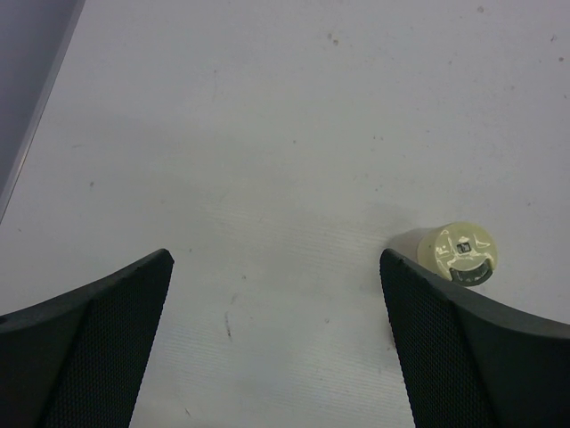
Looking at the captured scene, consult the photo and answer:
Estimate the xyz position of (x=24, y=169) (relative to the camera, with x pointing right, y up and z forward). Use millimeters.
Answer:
(-287, 51, 370)

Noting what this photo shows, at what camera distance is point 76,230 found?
1.172 ft

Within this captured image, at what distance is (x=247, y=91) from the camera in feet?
1.27

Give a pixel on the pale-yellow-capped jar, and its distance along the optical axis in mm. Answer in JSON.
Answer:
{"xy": [458, 252], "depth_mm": 249}

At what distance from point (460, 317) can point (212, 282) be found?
0.29 metres

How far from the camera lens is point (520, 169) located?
371mm

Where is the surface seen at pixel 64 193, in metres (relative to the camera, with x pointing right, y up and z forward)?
(-0.240, 0.024, 0.365)

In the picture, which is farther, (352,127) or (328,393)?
(352,127)

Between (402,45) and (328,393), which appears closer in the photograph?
(328,393)

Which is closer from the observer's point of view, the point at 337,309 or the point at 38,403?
the point at 38,403

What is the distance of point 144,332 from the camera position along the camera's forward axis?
4.75 inches

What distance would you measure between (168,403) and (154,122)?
0.29m

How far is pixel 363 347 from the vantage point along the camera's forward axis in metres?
0.34

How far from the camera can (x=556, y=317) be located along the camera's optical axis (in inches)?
13.47

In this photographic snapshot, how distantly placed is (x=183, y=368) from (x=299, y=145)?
0.830 ft

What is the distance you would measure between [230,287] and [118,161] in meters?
0.18

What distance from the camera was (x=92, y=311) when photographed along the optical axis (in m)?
0.09

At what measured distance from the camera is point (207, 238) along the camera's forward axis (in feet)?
1.17
